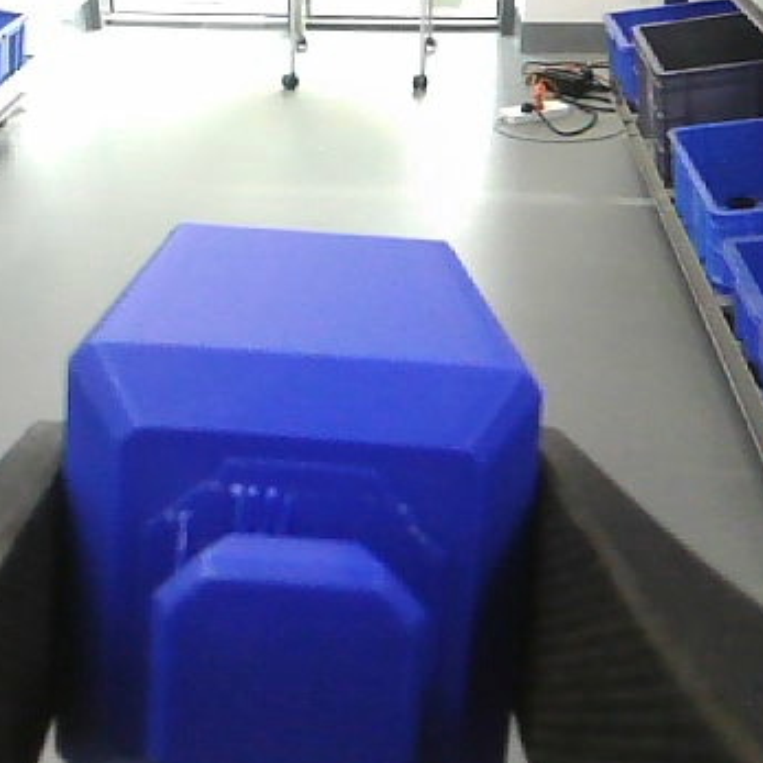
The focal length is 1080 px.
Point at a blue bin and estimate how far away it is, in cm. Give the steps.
Pixel: (297, 467)
Edge pixels: (69, 503), (525, 526)
Size in the image = √((525 − 69)² + (526 − 503)²) = 457 px
Physical size ≈ 4.2 cm
Depth = focal length × physical size / size in the image = 1080 × 4.2 / 457 = 9.9 cm
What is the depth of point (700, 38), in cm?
244.4
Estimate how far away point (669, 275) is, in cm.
235.4
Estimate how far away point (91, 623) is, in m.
0.098
